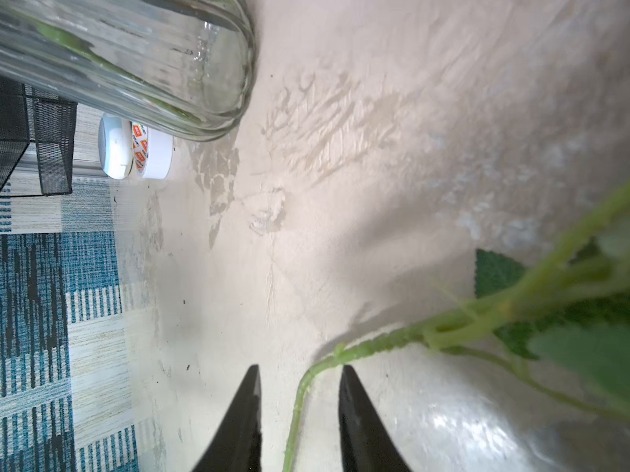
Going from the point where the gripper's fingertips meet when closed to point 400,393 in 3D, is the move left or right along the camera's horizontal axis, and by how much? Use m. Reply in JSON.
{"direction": "right", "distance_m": 0.038}

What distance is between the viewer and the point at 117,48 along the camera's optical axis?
148 millimetres

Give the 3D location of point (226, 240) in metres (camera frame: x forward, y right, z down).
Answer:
(0.224, -0.075, 0.003)

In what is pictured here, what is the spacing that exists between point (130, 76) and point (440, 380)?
221mm

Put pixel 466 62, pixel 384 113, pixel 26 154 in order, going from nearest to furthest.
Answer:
pixel 466 62 → pixel 384 113 → pixel 26 154

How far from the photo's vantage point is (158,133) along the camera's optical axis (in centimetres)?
30.0

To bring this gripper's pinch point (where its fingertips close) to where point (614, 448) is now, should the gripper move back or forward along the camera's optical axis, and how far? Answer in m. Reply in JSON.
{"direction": "back", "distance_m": 0.023}

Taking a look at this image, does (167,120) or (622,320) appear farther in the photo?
(167,120)

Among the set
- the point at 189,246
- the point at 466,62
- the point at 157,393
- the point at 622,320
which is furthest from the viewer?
the point at 157,393

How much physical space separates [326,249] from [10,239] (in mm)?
828

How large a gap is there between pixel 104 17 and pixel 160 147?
0.587ft

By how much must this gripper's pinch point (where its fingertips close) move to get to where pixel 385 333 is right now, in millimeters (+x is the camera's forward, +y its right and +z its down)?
(24, 32, -9)

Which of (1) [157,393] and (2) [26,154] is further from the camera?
(2) [26,154]

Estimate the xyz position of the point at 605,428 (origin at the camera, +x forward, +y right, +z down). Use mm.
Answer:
(73, 78, 48)

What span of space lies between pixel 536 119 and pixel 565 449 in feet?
0.30

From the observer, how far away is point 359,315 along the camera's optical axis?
129 mm

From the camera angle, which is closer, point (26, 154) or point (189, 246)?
point (189, 246)

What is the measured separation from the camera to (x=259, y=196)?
184 millimetres

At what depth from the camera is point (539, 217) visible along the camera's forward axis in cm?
8.0

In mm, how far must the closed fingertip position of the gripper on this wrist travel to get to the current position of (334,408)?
62

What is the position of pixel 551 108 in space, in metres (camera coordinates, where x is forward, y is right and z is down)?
(0.077, 0.068, -0.034)

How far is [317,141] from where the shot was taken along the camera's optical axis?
14.2cm

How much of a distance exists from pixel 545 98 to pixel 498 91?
0.01 metres

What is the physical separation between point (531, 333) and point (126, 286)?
68.5cm

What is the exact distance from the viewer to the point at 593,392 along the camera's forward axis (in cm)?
7.4

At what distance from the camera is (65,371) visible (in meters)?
0.60

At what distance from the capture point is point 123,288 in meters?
0.60
